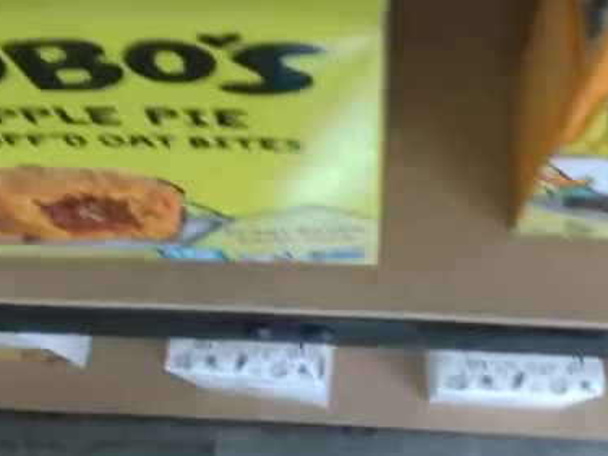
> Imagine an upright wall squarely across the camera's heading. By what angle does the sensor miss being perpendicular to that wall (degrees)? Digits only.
15
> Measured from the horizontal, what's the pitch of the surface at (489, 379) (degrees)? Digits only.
20
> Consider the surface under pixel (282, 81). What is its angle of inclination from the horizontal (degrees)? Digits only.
85
